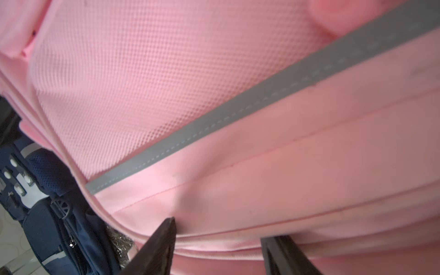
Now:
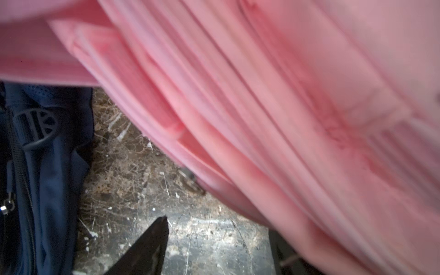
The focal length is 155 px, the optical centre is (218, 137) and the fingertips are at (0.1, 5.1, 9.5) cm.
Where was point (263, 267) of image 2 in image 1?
out of view
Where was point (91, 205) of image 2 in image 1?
[112, 234]
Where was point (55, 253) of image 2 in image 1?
[100, 264]
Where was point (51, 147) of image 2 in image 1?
[73, 215]
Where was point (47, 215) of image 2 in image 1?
[87, 248]
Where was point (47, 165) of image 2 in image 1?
[77, 225]
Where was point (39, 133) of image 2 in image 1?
[63, 212]
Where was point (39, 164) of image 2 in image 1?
[73, 225]
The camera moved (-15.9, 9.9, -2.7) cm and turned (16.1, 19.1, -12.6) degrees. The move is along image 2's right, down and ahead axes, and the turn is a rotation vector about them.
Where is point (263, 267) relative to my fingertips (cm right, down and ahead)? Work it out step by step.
Same point in image 1: out of view, so can't triangulate
Depth ≈ 15.1 cm
Right of the camera ≈ 4.4 cm
Down from the camera ≈ 11.9 cm
Offset = (right, down, depth) − fingertips = (4.4, 11.9, 15.1) − (0.1, 5.1, 9.5) = (4.3, 6.8, 5.6) cm
If I closed now, would that point be between the fingertips? no
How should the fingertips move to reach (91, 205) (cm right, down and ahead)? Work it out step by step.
Same point in image 1: (112, 234)
Lens distortion: small
With the camera's turn undone = (112, 234) rotated by (-16.1, -19.1, 12.6) degrees = (-107, 330)
Disparity in x = -107 − 91 = -198 px
Pixels from centre = -107 − 218 = -325 px
Depth = (focal length × move right − pixels from centre × move ahead) ÷ disparity = (155 × (-15.9) − (-325) × (-2.7)) ÷ (-198) = (-2464.5 − 877.5) ÷ (-198) = -3342 ÷ (-198) = 16.9 cm
Right of the camera ≈ -13.9 cm
Down from the camera ≈ 7.0 cm
Offset = (right, down, depth) − fingertips = (-13.9, 7.0, 16.9) − (0.1, 5.1, 9.5) = (-14.0, 1.9, 7.4) cm
If I closed now, would that point be between the fingertips? no
